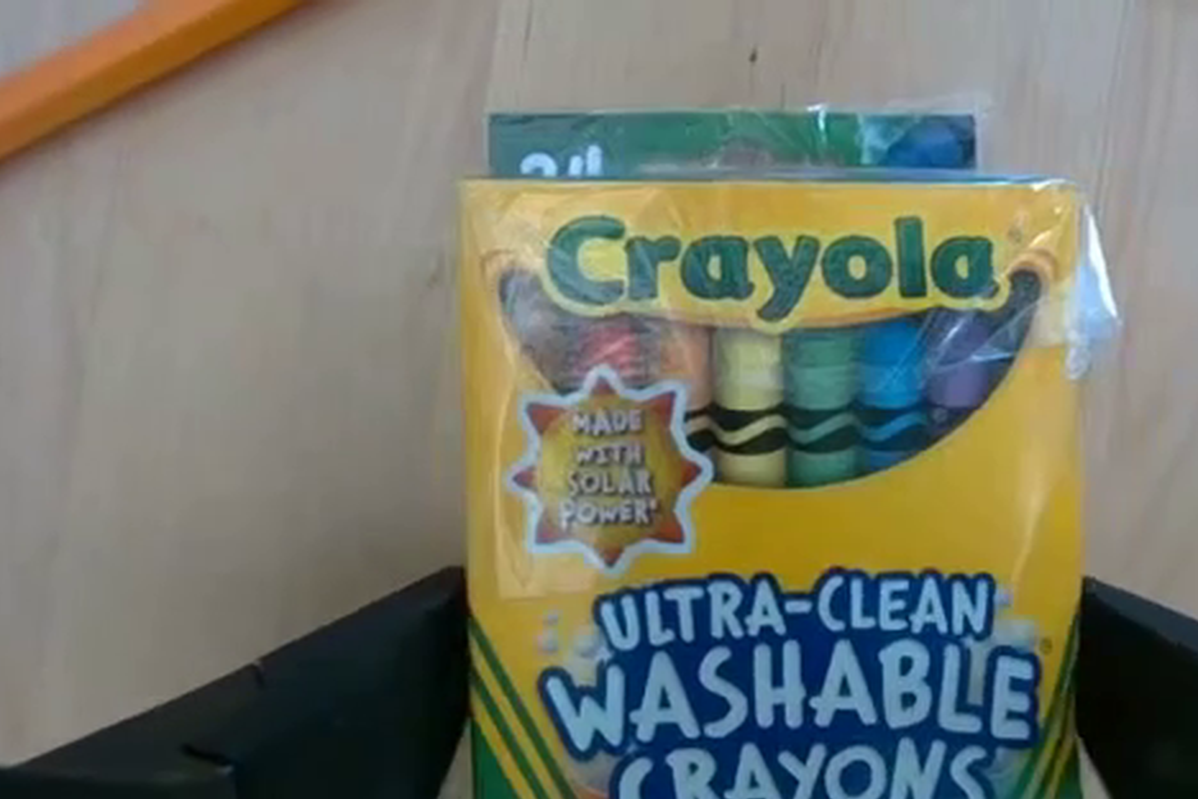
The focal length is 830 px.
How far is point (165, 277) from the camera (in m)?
0.113
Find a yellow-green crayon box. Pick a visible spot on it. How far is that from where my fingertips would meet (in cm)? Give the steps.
Where the fingertips would meet: pixel (770, 613), depth ≈ 11.0 cm
Yellow-green crayon box: pixel (774, 513), depth ≈ 8.5 cm
Ahead = object depth - fingertip depth = 8.5 - 11.0 = -2.5 cm
Right of the fingertips ≈ -0.2 cm
Down from the fingertips ≈ -1.4 cm
Straight-line distance = √(ahead² + right² + down²) = √((-2.5)² + (-0.2)² + (-1.4)²) = 2.9 cm
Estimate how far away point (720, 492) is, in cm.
8.5
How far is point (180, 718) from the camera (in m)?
0.065
